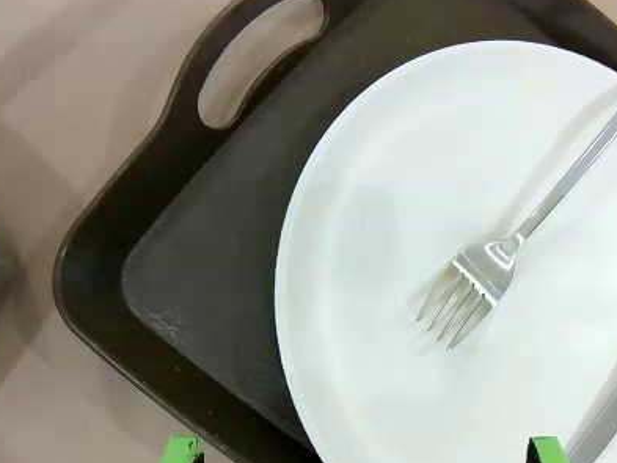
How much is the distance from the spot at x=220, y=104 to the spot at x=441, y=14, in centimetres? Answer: 12.6 centimetres
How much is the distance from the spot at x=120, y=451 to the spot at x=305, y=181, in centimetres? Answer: 14.1 centimetres
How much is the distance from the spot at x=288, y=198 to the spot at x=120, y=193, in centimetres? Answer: 7.5 centimetres
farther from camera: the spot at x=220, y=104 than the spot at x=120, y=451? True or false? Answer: true
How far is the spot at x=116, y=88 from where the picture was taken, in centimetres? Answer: 26.3 centimetres
